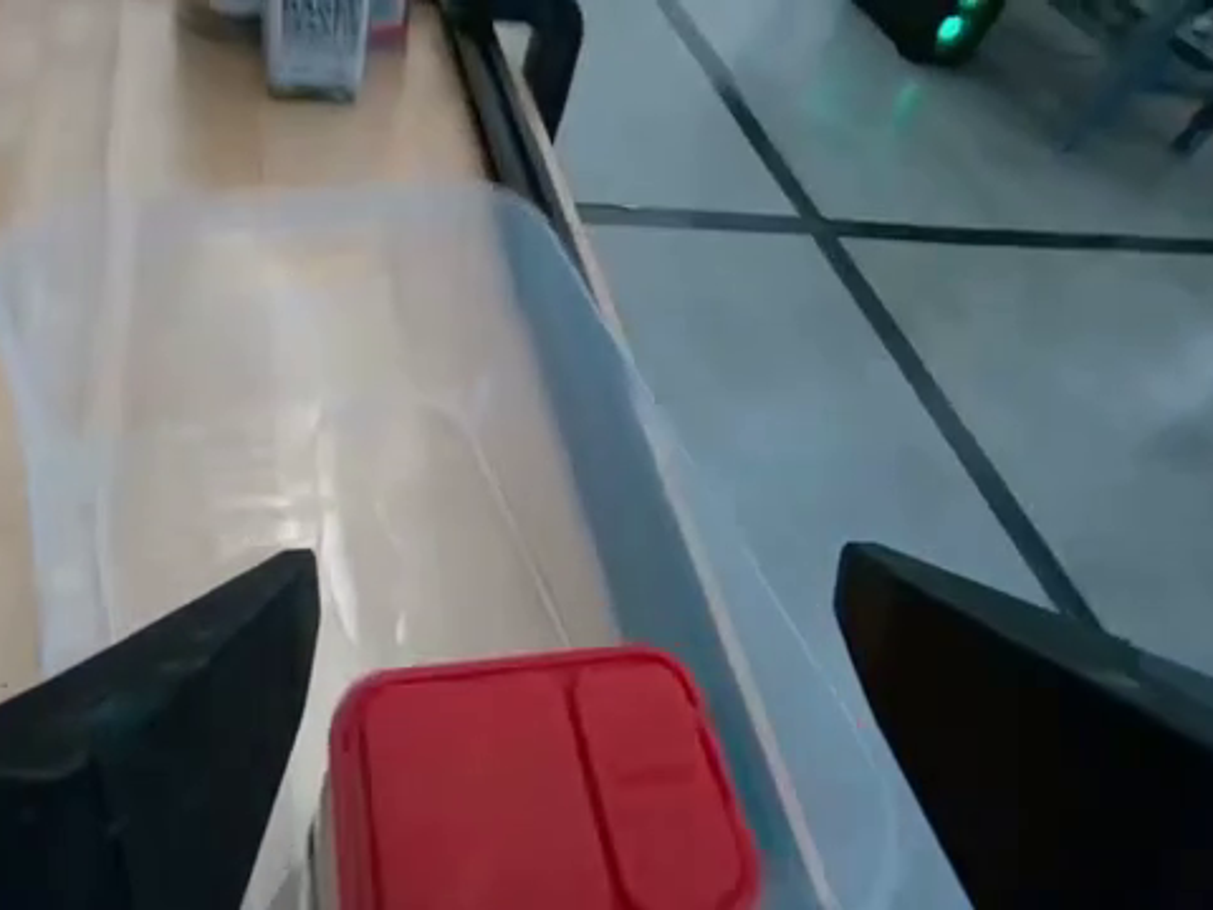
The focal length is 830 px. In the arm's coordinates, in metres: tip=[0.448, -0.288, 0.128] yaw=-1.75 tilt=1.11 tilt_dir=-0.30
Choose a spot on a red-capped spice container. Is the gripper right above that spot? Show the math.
Red-capped spice container: pixel (534, 792)
Going straight down, the gripper lands at: (504, 721)
Error right in the picture: about 0.005 m
Error up in the picture: about -0.011 m
Picture right, in the arm's axes = (cos(yaw), sin(yaw)) = (cos(-1.75), sin(-1.75)) = (-0.178, -0.984)
Picture up, in the arm's axes = (-sin(yaw), cos(yaw)) = (0.984, -0.178)
Move = error right * picture right + error up * picture up = 0.005 * (-0.178, -0.984) + (-0.011) * (0.984, -0.178) = (-0.012, -0.003) m
New position = tip + move = (0.448, -0.288) + (-0.012, -0.003) = (0.436, -0.291) m
Length of the move = sqrt((-0.012)^2 + (-0.003)^2) = 0.012 m
Lined up (within 0.02 m)? 0.012 < 0.02, so yes
